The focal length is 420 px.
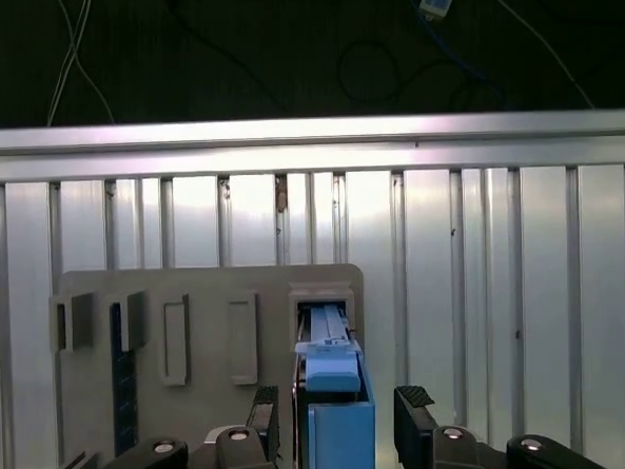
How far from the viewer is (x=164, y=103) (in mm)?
1123

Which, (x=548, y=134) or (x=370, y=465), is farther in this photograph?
(x=548, y=134)

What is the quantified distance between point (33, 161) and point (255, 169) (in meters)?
0.157

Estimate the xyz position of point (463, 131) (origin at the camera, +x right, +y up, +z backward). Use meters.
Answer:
(0.102, 0.070, -0.284)

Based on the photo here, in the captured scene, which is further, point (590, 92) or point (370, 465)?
point (590, 92)

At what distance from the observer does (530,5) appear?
3.588 ft

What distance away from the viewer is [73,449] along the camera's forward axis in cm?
28.2

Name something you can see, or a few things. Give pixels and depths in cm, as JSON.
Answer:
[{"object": "disk", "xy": [335, 433], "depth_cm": 12.6}]

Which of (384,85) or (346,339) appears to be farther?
(384,85)

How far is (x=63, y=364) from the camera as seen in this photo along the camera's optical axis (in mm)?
282

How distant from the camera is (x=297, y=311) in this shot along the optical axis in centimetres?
24.3

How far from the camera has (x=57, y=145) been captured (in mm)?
290

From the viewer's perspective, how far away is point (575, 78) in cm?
108.9

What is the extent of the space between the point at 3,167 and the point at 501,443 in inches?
15.58

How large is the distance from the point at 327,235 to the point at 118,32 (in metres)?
1.135

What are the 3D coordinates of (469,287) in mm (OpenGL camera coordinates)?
(107, -36, -285)

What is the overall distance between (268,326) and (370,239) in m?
0.090

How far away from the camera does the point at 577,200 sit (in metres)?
0.284
